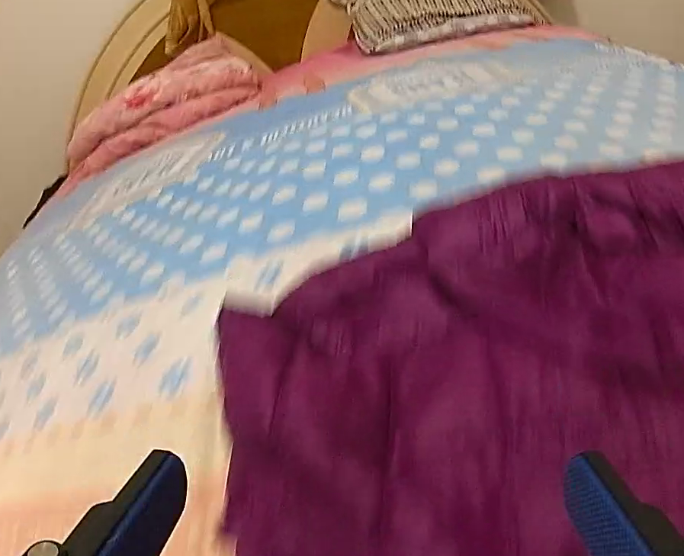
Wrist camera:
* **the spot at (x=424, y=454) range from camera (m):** 0.192
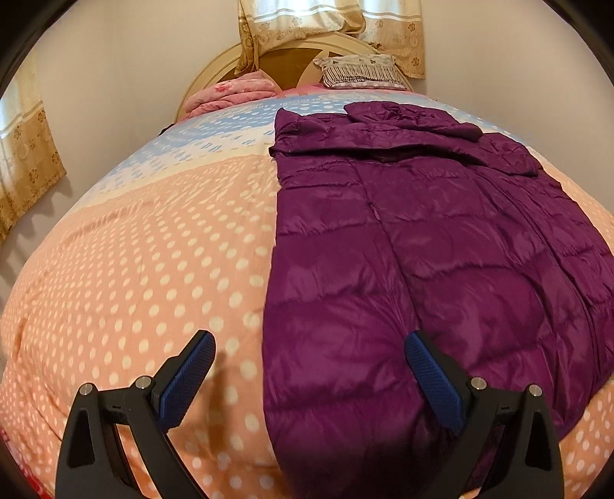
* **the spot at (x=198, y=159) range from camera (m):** 0.384
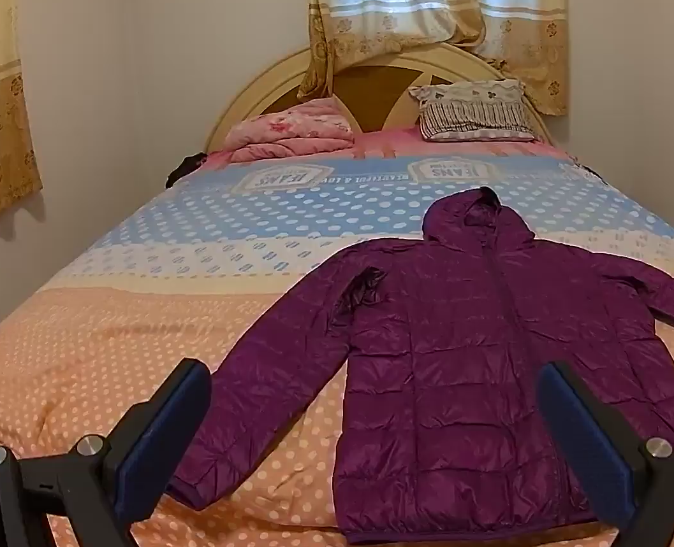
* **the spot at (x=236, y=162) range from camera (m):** 1.584
